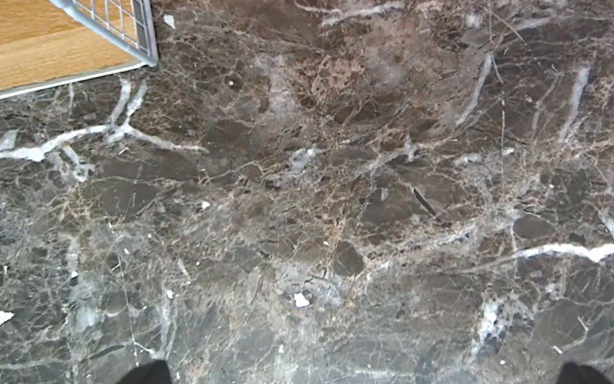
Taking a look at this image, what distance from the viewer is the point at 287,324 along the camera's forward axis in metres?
0.254

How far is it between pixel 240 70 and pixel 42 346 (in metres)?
0.164

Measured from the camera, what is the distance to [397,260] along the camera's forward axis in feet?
0.816

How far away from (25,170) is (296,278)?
0.153m

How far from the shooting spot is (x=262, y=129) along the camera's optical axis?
255 mm

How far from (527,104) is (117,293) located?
23.7 cm

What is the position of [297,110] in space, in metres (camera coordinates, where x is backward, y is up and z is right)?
(-0.254, 0.042, -0.004)

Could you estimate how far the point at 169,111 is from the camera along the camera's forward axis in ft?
0.852

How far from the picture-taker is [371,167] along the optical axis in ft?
0.820

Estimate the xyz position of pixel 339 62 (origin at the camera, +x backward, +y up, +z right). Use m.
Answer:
(-0.252, 0.067, 0.019)

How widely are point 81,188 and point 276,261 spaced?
10.9 cm

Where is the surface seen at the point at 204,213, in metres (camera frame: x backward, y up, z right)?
(-0.258, -0.009, -0.052)

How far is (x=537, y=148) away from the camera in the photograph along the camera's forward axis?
24.2cm

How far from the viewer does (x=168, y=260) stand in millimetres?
259

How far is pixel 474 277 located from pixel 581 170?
0.080 meters

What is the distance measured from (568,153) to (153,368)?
229mm

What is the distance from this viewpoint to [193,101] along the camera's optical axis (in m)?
0.259

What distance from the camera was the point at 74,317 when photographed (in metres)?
0.263
